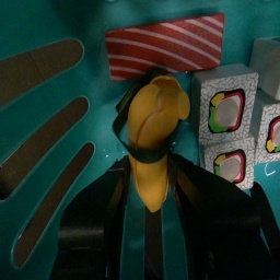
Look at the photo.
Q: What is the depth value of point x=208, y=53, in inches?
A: about 4.5 in
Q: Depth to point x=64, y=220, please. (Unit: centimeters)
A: about 7.1 cm
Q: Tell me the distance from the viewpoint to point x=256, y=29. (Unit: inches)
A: about 4.5 in
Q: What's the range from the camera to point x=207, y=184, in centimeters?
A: about 8.9 cm
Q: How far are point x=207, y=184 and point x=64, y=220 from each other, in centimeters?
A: about 6.9 cm
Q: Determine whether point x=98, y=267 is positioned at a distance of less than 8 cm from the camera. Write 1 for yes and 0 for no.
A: 1
